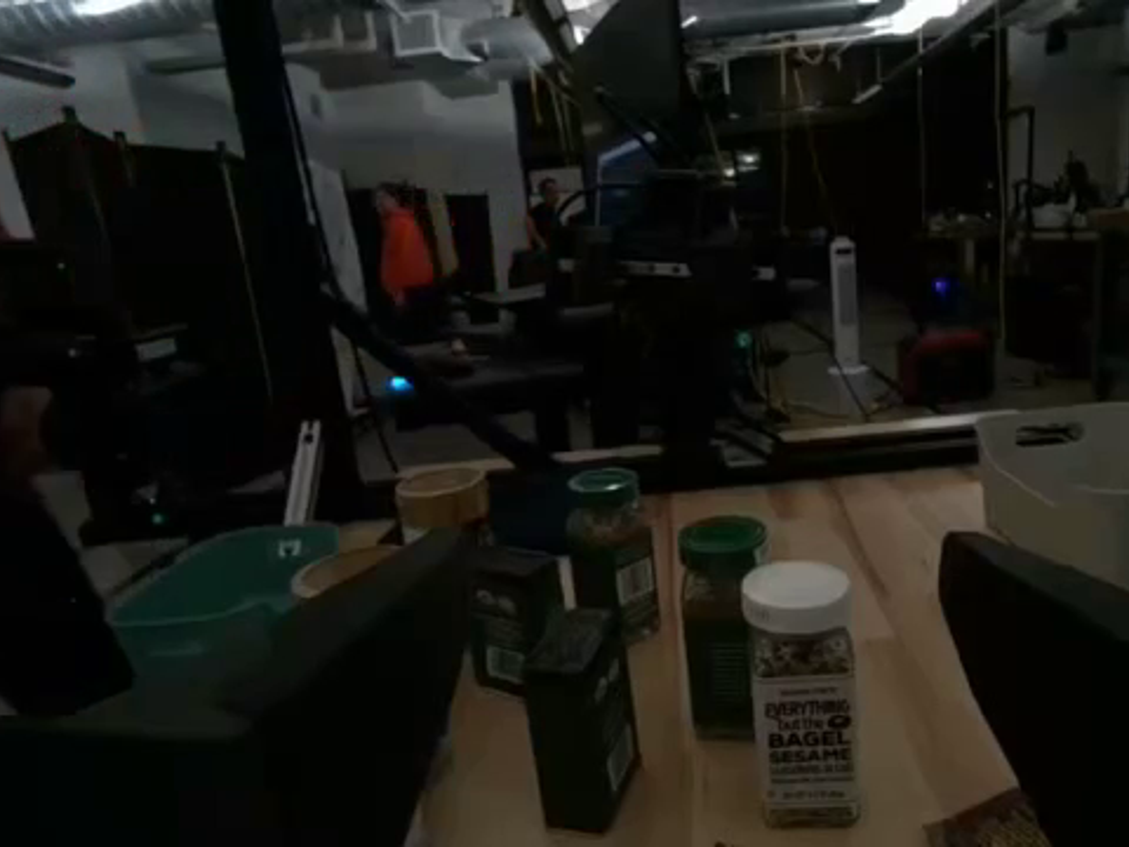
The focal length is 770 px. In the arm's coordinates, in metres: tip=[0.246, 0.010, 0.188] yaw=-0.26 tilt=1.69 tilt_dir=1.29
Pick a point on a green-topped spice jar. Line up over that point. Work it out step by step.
Green-topped spice jar: pixel (720, 542)
Where the gripper would land: below the image
Gap right in the image ≈ 0.015 m
Gap up in the image ≈ 0.243 m
Image right, in the arm's axes = (cos(yaw), sin(yaw)) = (cos(-0.26), sin(-0.26)) = (0.966, -0.257)
Image up, in the arm's axes = (-sin(yaw), cos(yaw)) = (0.257, 0.966)
Move = gap right × image right + gap up × image up = 0.015 × (0.966, -0.257) + 0.243 × (0.257, 0.966) = (0.077, 0.231) m
New position = tip + move = (0.246, 0.010) + (0.077, 0.231) = (0.323, 0.241) m
Length of the move = √(0.077² + 0.231²) = 0.243 m
Lined up already (within 0.02 m)? 0.243 ≥ 0.02, so no
